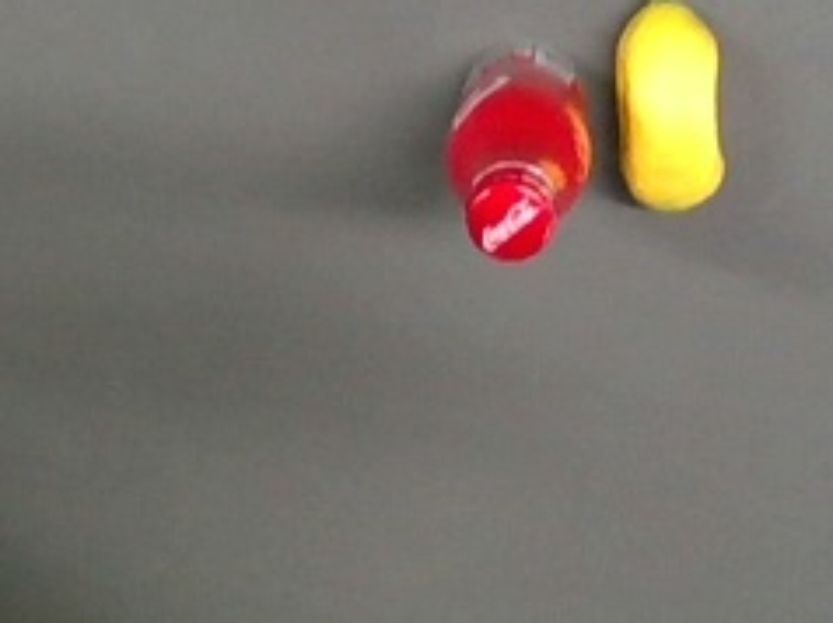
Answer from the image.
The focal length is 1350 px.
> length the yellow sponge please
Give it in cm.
8.2 cm
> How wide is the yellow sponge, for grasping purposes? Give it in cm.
3.7 cm
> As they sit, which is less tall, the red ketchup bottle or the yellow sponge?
the yellow sponge
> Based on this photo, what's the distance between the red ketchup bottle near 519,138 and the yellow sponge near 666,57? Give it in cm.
10.7 cm
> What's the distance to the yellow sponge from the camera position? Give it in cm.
52.5 cm
